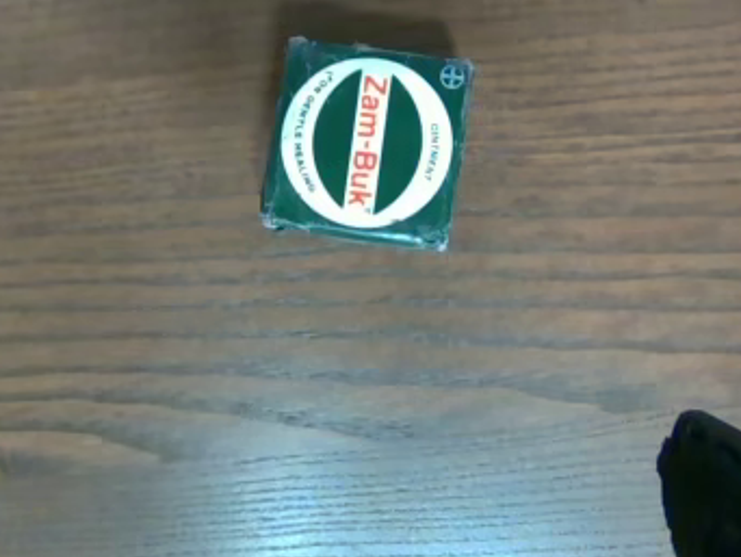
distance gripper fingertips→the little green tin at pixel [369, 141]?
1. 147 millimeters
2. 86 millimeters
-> 1. 147 millimeters
